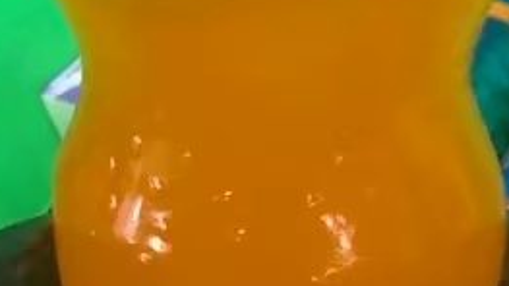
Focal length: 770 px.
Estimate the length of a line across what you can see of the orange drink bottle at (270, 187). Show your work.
Actual size ≈ 5.3 cm
Endpoints: (57, 187), (502, 187)
Size in pixels = 502 - 57 = 445 px
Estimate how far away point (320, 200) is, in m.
0.08
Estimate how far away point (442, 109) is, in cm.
8.2
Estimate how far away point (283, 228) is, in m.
0.08
